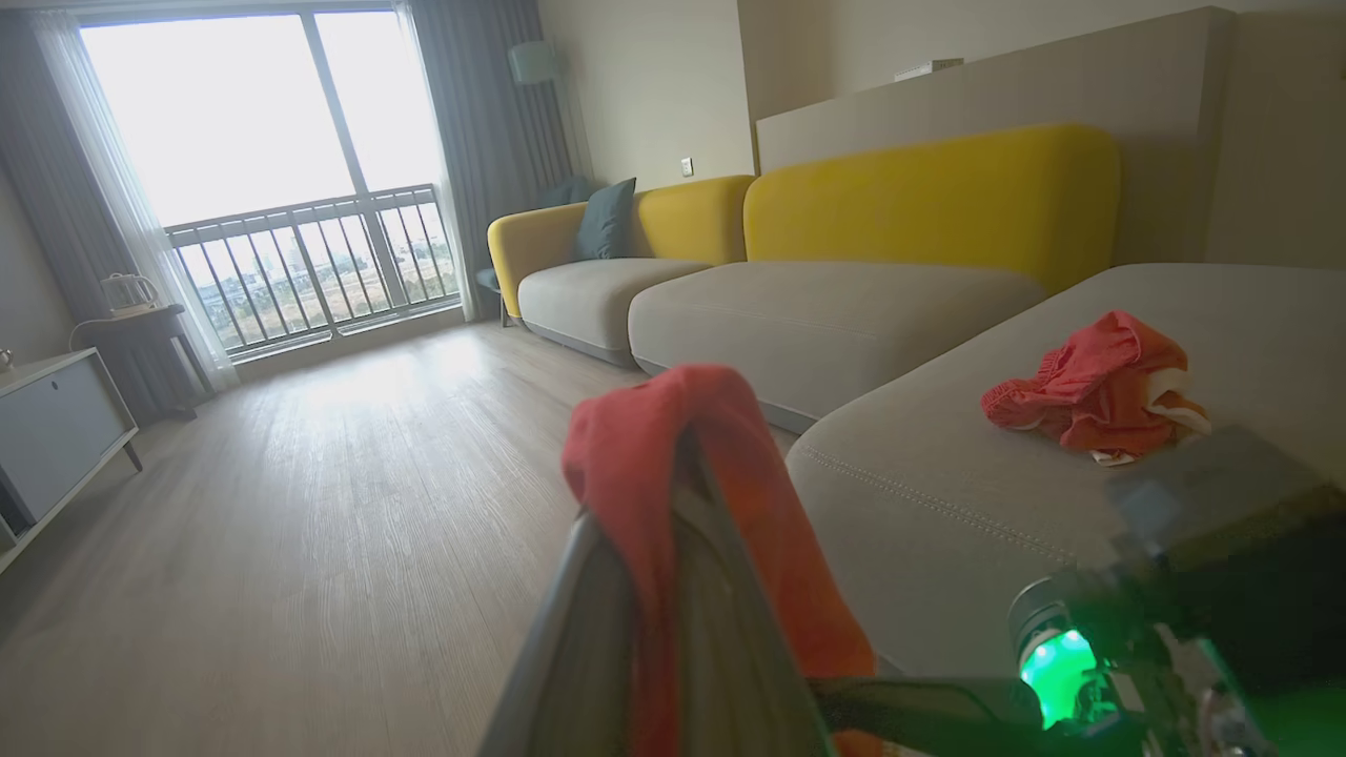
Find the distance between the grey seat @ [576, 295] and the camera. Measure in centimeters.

206.9 centimeters.

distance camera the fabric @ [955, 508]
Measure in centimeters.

49.0 centimeters.

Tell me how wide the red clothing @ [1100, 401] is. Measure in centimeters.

11.2 centimeters.

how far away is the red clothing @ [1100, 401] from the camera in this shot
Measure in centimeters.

45.8 centimeters.

